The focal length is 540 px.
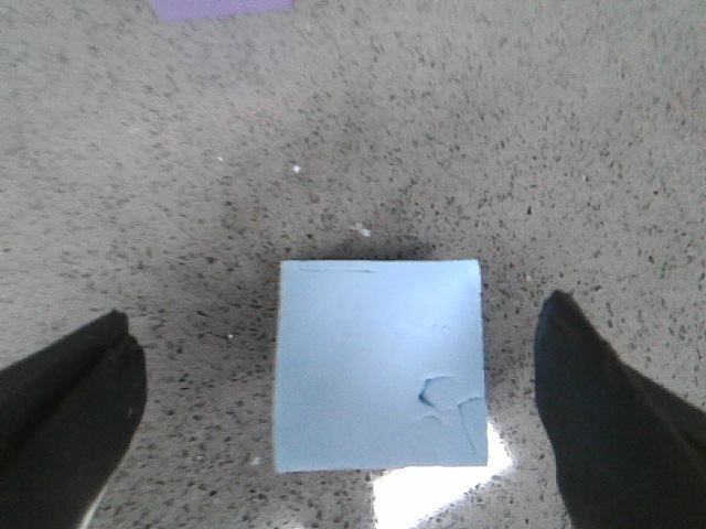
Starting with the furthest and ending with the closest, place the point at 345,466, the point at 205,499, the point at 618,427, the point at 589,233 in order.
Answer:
the point at 589,233 > the point at 205,499 > the point at 345,466 > the point at 618,427

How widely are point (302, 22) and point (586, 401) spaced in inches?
8.42

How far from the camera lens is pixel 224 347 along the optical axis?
21.5 centimetres

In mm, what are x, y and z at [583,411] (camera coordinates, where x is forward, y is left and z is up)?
(85, -36, -27)

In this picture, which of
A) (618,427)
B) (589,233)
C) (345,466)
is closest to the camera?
(618,427)

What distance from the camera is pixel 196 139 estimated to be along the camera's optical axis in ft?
0.767

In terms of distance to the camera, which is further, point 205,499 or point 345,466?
point 205,499

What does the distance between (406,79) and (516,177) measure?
65 mm

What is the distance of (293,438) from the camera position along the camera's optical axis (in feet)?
0.495

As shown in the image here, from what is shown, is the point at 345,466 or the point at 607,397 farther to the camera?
the point at 345,466

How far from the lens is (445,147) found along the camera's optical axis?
236 mm

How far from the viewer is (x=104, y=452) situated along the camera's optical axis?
0.267ft

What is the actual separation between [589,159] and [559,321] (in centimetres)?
16.6

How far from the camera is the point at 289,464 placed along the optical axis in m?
0.149

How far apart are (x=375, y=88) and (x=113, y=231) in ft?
0.418

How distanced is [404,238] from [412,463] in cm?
9.8

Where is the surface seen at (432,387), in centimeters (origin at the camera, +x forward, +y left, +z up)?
(15.6, -2.3, -4.2)

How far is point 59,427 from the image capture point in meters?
0.070

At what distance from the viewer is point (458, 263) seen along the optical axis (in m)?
0.164

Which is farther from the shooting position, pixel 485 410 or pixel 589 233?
pixel 589 233

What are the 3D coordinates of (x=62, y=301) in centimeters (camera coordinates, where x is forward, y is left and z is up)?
(21.7, 11.6, -2.4)

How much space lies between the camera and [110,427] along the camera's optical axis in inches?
3.27

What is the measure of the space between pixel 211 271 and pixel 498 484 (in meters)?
0.139
